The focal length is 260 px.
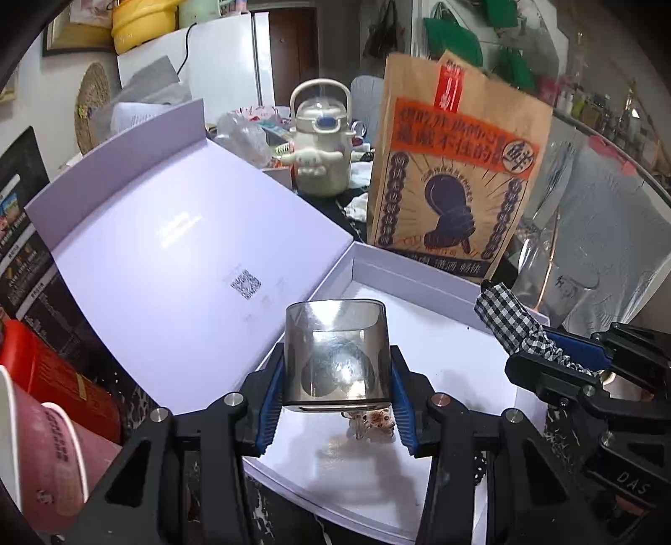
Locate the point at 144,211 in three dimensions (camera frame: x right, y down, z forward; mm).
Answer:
(-173, -66, 180)

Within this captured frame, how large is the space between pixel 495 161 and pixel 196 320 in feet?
0.88

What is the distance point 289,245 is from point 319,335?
0.14m

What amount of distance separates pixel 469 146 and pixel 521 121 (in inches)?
2.20

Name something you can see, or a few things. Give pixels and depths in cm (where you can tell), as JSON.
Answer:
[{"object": "red container", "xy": [46, 386]}, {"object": "open lilac box", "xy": [420, 277], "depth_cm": 24.4}, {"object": "brown paper bag", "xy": [457, 180], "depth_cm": 19.5}, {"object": "small spotted clip", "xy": [371, 424], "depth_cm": 17.1}, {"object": "smoky translucent case", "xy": [336, 356], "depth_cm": 9.4}, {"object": "box lid", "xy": [168, 252], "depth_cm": 17.5}]

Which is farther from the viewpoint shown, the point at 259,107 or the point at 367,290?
the point at 259,107

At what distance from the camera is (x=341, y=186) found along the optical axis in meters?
0.40

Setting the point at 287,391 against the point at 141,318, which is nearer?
the point at 287,391

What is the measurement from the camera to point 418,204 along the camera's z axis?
0.717ft

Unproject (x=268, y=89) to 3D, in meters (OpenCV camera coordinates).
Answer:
(-0.221, -0.648, 0.659)

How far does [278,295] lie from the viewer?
19.6cm

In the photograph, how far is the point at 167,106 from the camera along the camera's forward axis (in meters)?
0.27

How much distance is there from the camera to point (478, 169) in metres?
0.18

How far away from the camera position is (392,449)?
0.17 meters

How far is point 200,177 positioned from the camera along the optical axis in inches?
8.56

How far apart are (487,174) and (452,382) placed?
0.628 ft

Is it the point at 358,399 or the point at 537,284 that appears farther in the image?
the point at 537,284

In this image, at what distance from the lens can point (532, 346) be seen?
9.8cm
